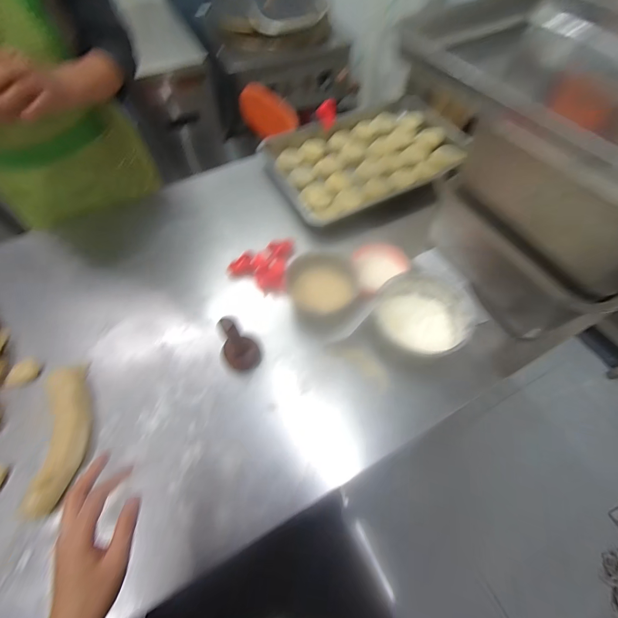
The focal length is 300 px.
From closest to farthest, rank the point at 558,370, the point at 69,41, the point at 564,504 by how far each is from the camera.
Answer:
1. the point at 69,41
2. the point at 564,504
3. the point at 558,370

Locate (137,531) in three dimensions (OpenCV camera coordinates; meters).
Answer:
(-0.242, 0.315, 0.431)

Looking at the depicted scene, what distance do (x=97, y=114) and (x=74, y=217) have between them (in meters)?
0.240

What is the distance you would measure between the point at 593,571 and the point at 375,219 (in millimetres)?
1409

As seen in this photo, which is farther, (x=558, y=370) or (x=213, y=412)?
(x=558, y=370)

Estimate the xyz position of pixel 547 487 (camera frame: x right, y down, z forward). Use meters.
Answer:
(0.939, 0.701, 1.198)

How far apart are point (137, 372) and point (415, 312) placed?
0.511 metres

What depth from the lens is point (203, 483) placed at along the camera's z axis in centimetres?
45.5

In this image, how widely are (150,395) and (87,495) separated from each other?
0.677 feet

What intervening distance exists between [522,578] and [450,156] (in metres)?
1.446

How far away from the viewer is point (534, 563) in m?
1.096

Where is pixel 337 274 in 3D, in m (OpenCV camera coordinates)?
(0.053, -0.064, 0.564)

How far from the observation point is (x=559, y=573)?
106.1 centimetres

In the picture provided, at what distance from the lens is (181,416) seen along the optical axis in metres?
0.498

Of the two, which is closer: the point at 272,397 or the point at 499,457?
the point at 272,397

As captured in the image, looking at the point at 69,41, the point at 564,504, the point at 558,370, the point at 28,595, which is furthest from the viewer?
the point at 558,370

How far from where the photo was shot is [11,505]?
0.433 meters

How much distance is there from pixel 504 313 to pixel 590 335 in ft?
3.502

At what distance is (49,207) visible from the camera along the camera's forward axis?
26.87 inches

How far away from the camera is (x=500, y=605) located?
1064 mm

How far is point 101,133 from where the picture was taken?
70.4 cm

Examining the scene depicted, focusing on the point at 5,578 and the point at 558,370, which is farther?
the point at 558,370

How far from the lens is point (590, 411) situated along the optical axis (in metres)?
1.249
